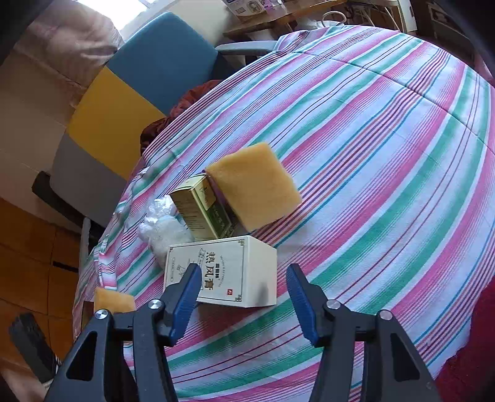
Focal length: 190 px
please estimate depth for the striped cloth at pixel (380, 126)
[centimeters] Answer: around 15.0 cm
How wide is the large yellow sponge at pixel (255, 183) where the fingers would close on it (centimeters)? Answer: around 5.5 cm
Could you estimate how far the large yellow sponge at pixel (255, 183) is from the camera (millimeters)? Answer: around 151 mm
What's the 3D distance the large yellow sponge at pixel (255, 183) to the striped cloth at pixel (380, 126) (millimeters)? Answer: around 157 mm
